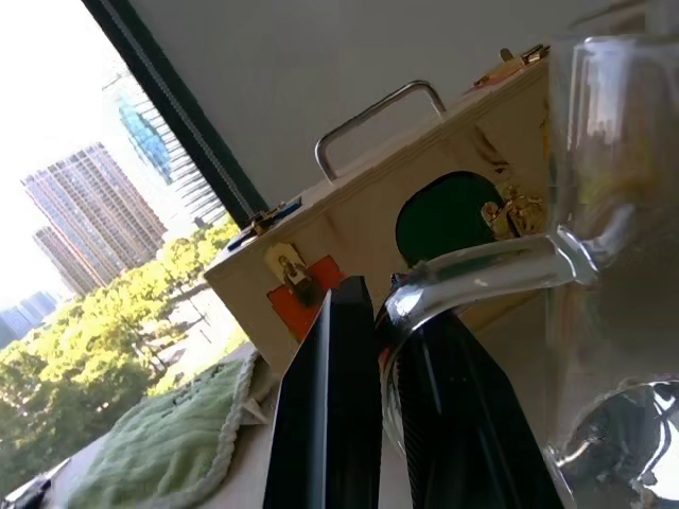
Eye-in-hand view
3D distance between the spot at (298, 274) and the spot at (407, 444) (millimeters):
183
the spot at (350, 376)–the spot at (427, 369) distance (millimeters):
13
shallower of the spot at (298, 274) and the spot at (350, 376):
spot at (350, 376)
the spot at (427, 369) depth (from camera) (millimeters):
67
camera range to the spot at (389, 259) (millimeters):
254
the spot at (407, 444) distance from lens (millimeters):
74
